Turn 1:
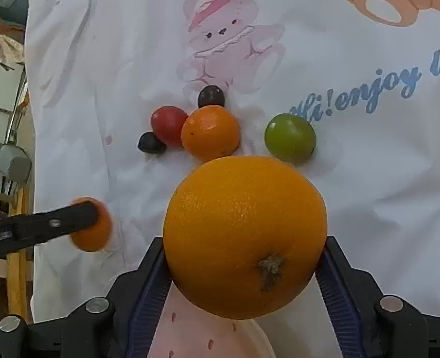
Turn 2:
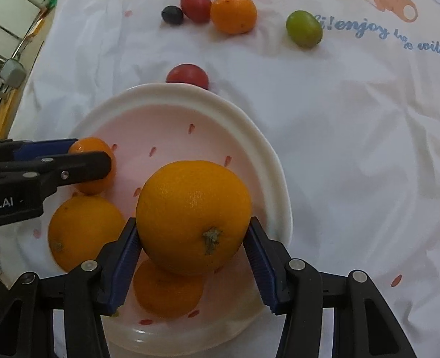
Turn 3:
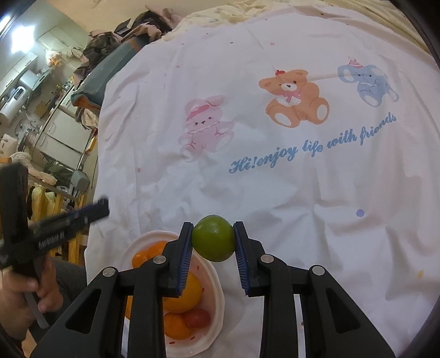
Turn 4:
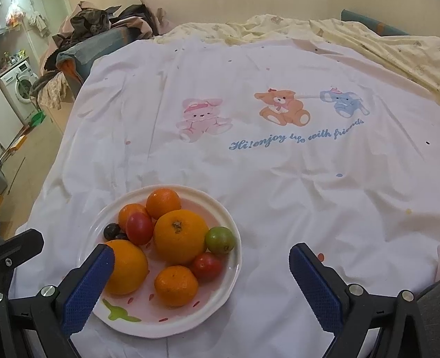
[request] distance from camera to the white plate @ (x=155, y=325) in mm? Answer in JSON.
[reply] {"result_mm": 166}
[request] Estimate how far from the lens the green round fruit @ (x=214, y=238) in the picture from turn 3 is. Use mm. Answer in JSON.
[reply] {"result_mm": 106}
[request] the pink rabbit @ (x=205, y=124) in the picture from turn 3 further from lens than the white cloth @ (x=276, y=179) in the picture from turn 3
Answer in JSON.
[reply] {"result": true}
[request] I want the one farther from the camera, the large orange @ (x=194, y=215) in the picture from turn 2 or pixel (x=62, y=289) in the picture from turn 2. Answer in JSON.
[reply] {"result": "large orange @ (x=194, y=215) in the picture from turn 2"}
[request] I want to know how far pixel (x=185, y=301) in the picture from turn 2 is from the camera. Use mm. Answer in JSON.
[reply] {"result_mm": 119}
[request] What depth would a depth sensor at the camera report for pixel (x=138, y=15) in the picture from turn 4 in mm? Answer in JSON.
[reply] {"result_mm": 961}
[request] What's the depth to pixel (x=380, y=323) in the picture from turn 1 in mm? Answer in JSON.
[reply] {"result_mm": 66}
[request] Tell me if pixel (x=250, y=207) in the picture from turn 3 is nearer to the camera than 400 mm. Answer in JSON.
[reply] {"result": true}
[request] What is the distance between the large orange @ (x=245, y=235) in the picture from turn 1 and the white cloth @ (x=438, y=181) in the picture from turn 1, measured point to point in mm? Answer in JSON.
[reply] {"result_mm": 125}
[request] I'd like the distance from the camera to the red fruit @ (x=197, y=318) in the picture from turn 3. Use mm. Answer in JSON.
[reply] {"result_mm": 150}
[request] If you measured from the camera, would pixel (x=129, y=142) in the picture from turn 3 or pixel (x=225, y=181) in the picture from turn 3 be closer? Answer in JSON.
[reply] {"result": "pixel (x=225, y=181) in the picture from turn 3"}
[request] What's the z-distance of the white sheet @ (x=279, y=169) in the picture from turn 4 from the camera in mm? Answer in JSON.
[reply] {"result_mm": 309}
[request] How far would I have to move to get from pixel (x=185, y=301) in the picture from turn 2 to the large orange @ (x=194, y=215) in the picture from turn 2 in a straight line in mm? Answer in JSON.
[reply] {"result_mm": 64}
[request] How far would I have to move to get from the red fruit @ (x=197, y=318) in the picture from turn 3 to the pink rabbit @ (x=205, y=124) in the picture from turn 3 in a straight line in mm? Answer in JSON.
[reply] {"result_mm": 306}
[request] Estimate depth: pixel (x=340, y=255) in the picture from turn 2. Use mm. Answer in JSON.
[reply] {"result_mm": 122}
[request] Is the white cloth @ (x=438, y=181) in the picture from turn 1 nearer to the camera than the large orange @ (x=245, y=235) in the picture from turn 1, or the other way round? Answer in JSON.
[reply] {"result": "large orange"}
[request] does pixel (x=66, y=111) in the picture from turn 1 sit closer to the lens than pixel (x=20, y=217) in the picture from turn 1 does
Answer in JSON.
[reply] {"result": false}
